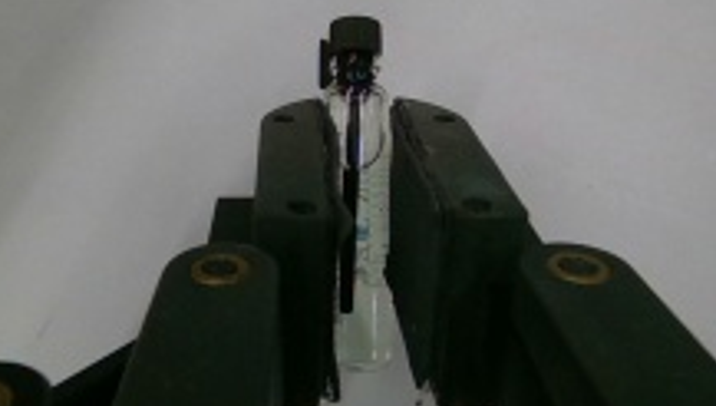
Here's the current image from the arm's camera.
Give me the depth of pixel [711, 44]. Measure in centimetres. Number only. 14.6
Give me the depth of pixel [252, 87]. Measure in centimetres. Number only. 14.0
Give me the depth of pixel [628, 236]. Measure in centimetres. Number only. 13.3
